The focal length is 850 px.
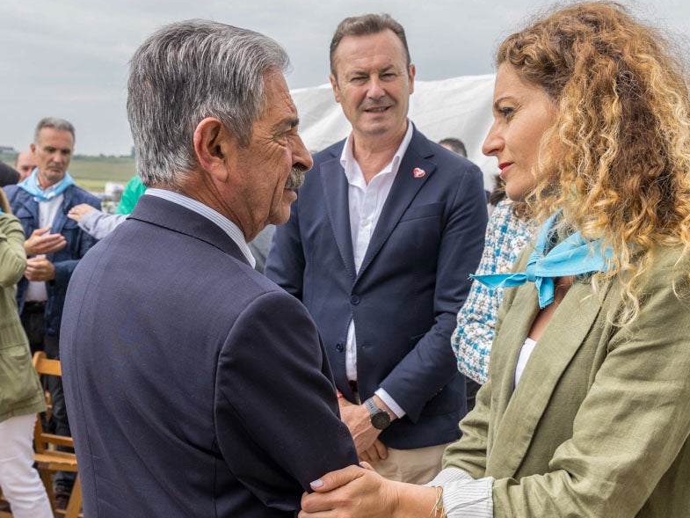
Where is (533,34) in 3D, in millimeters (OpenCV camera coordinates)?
(386, -460, 1808)

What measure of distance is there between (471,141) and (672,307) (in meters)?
7.50

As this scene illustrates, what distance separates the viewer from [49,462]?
4707 mm

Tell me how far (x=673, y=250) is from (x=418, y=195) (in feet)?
5.57

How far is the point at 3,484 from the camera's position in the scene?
164 inches

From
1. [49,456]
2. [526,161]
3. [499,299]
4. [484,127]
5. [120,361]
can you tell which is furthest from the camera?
[484,127]

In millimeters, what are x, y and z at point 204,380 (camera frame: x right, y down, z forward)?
(-227, 196, 1354)

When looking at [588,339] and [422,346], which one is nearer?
[588,339]

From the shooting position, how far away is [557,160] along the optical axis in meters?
1.68

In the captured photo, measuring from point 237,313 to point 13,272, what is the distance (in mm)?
3002

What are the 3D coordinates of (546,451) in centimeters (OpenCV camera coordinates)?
(37, 36, 159)

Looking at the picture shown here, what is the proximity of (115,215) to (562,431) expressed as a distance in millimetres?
4652

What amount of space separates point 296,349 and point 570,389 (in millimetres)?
515

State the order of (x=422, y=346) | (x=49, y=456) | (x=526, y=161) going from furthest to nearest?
(x=49, y=456) → (x=422, y=346) → (x=526, y=161)

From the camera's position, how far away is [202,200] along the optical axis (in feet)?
5.15

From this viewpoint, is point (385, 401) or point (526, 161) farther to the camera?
point (385, 401)

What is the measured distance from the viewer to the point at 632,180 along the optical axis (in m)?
1.57

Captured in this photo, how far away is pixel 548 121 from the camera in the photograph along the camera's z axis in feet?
5.81

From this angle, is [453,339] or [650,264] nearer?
[650,264]

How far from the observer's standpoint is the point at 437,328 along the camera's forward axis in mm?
3045

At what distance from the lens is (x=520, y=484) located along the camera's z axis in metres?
1.56

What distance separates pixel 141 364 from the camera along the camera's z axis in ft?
4.59

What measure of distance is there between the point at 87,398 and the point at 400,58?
227 cm
